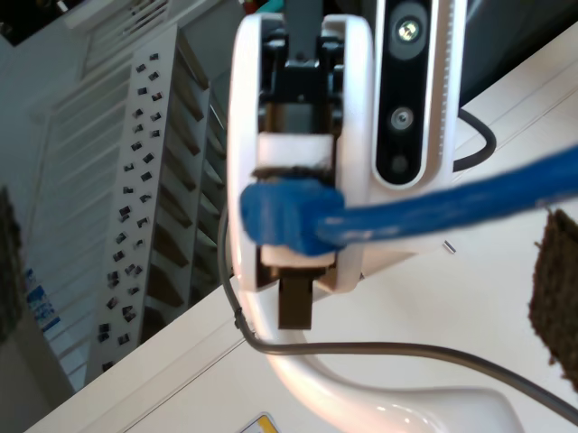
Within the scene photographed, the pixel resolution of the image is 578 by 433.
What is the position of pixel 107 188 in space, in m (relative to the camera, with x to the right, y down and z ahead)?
(-1.069, -0.146, 3.136)

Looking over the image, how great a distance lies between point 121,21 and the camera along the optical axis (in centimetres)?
350.4

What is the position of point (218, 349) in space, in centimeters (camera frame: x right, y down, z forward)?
(-23.3, 40.6, 165.8)

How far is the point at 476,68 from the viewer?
157.4 centimetres

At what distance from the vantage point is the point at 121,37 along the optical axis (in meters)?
3.49

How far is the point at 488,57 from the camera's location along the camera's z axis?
1.56 meters

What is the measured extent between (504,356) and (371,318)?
14.13 inches

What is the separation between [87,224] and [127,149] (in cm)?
47.3

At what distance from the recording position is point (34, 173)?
3227mm

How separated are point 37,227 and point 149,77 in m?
1.12

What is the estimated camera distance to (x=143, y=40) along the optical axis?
11.573 feet

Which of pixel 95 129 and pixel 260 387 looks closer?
pixel 260 387

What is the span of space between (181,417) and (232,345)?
245 millimetres

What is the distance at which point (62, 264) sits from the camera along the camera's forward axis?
3031 mm

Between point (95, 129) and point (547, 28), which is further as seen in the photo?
point (95, 129)

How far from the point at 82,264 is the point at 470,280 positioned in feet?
7.20

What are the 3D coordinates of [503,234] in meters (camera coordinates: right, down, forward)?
(0.600, 0.056, 1.596)

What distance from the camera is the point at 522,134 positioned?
1713mm

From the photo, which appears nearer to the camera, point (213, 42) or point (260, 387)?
point (260, 387)

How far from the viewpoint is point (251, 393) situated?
1.57 m

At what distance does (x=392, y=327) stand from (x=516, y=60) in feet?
3.19
